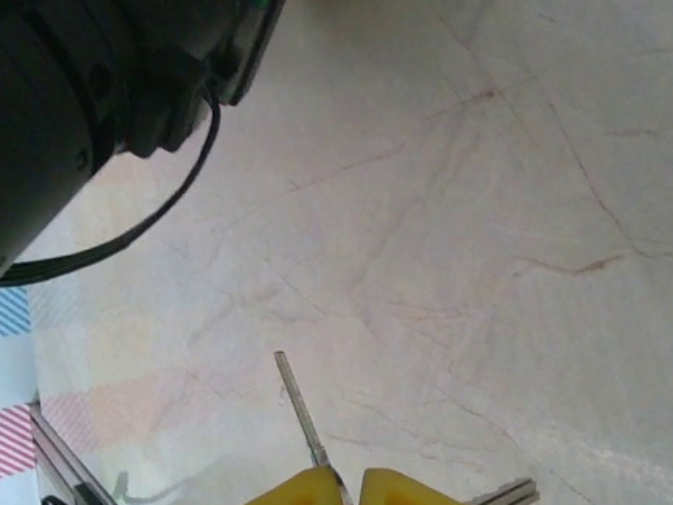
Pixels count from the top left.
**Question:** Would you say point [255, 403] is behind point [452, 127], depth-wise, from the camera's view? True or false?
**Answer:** true

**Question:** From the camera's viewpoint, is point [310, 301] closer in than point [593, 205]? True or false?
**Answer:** false

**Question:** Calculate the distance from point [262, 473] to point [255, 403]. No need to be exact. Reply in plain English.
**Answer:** Roughly 3 cm in a straight line.

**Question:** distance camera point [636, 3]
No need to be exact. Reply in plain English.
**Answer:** It's roughly 13 cm from the lens.

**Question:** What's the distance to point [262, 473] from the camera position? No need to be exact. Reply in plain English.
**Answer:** That's 29 cm.

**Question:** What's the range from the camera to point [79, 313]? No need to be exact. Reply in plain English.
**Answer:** I'd say 51 cm.

